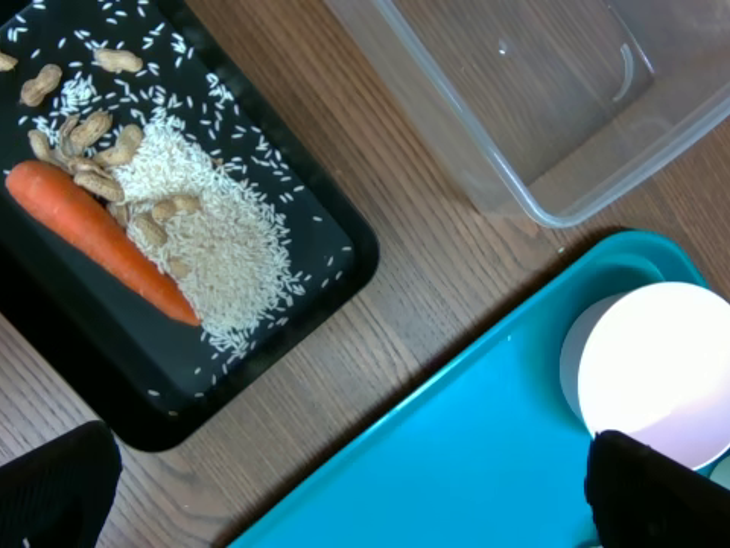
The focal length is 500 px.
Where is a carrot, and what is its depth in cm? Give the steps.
Position in the image: (57, 203)
Endpoints: (15, 169), (183, 295)
Apparent size = √((183 - 15)² + (295 - 169)²) = 210 px
True size ≈ 11.6 cm
Depth = focal length × true size / apparent size = 500 × 11.6 / 210 = 27.6 cm
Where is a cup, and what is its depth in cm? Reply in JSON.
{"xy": [659, 358], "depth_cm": 33.2}
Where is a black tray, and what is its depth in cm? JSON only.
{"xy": [114, 347], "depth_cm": 31.0}
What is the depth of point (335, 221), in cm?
32.0
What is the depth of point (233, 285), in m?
0.309
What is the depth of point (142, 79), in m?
0.303
